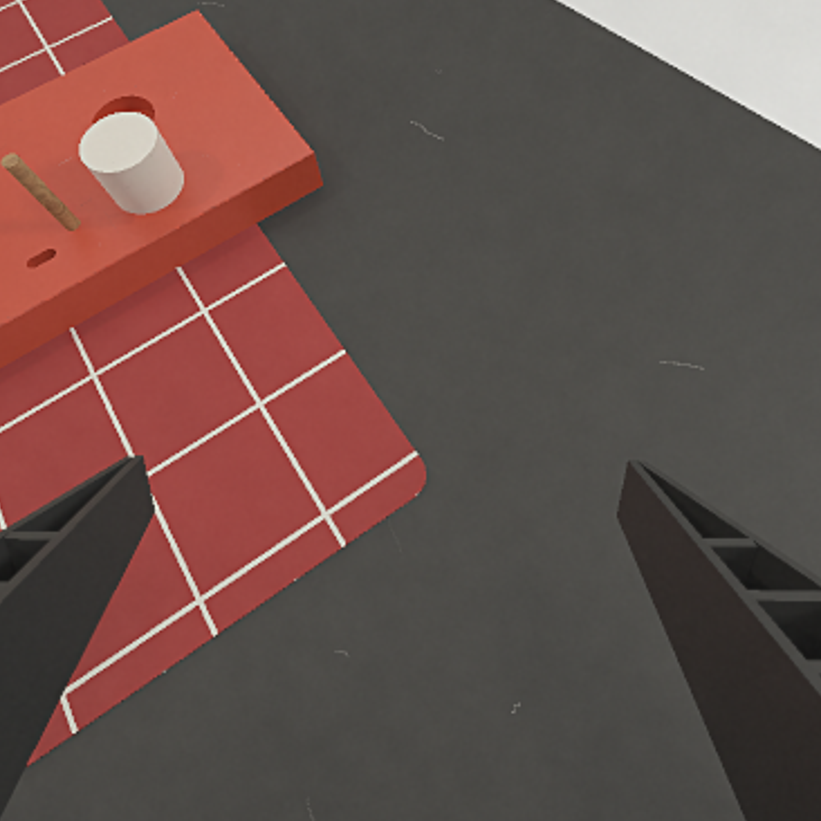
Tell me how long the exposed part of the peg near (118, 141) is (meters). 0.02 m.
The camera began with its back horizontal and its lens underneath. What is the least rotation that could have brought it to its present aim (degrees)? 18°.
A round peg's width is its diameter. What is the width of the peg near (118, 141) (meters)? 0.03 m.
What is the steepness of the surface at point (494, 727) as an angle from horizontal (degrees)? 0°.
